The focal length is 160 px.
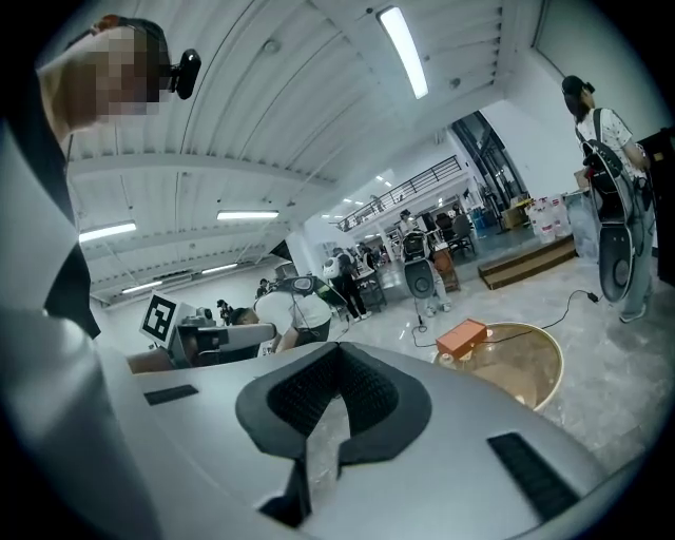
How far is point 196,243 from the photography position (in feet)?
10.111

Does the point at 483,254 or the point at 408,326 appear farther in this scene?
the point at 483,254

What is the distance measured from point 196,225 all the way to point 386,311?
4104 millimetres

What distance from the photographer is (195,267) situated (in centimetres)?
390.8

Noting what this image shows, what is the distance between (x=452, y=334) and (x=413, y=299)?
232.4 centimetres

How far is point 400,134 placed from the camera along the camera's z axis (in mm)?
2330

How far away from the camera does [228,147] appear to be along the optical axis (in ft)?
4.679

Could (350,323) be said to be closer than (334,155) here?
No

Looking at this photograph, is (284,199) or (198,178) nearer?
(198,178)

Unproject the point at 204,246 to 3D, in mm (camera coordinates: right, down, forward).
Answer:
(-3477, -477, 3419)

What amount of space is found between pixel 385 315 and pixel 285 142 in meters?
3.145

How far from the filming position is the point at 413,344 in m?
1.558

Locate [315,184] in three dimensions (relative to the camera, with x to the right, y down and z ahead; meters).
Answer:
(-0.427, -1.571, 2.895)

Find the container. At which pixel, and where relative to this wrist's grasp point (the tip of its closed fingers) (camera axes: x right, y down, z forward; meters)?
(462,338), offset (0.639, 0.320, 0.538)

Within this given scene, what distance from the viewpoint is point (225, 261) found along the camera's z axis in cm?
448.0

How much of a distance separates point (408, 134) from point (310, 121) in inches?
72.15

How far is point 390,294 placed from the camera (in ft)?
10.853

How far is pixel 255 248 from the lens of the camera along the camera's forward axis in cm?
489.8
